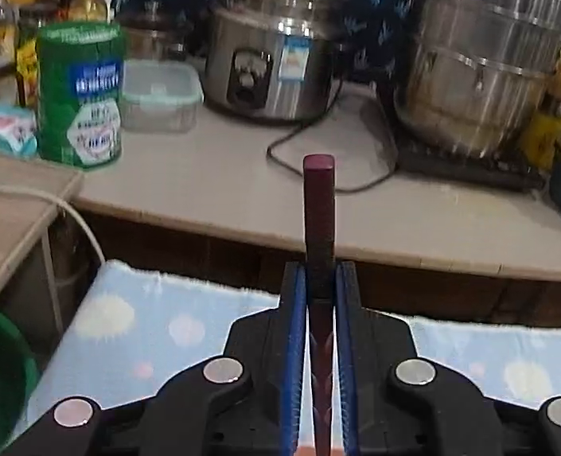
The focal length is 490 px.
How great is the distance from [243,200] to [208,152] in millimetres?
136

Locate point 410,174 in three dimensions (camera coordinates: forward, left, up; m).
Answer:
(0.797, -0.217, 0.087)

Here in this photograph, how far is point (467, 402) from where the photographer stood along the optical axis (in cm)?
7.2

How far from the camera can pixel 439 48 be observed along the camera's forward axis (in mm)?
699

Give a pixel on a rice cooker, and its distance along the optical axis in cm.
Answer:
[275,53], 77.1 cm

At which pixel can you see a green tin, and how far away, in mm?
[79, 93], 571 mm

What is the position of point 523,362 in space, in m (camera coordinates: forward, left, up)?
(0.495, -0.270, -0.163)

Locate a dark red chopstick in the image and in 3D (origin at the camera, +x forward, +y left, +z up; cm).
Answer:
(319,213), at (10.9, -0.9, 0.3)

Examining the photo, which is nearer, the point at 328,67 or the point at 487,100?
the point at 487,100

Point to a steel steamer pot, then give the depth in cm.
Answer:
(481,53), 66.9 cm

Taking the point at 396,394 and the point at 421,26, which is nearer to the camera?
the point at 396,394

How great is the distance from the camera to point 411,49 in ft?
2.50

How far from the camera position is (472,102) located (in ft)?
2.35

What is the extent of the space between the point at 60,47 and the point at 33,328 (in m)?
0.42

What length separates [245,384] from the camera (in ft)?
0.27

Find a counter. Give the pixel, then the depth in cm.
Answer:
(399, 221), 67.1 cm

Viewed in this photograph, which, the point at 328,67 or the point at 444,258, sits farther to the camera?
the point at 328,67

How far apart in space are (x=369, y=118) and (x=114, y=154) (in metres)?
0.54

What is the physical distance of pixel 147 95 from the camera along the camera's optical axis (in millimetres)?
732

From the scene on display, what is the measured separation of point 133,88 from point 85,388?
513mm

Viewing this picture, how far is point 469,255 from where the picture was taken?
2.060 ft

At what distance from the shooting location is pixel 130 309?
47.2 centimetres
